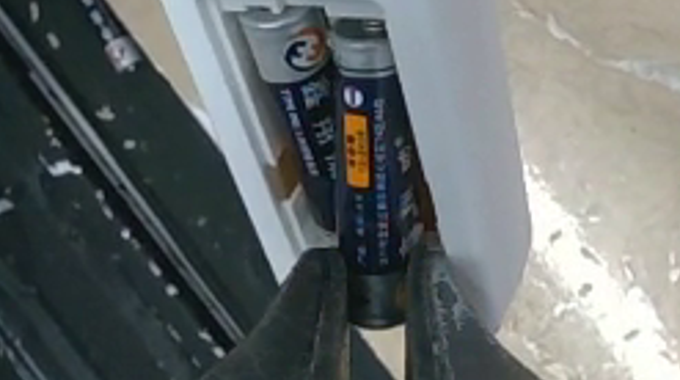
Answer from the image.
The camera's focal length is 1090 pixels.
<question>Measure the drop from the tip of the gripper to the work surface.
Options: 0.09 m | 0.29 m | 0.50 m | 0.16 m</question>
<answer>0.16 m</answer>
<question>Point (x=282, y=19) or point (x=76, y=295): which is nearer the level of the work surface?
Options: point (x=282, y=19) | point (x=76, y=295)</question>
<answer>point (x=76, y=295)</answer>
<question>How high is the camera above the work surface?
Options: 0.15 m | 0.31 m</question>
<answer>0.31 m</answer>
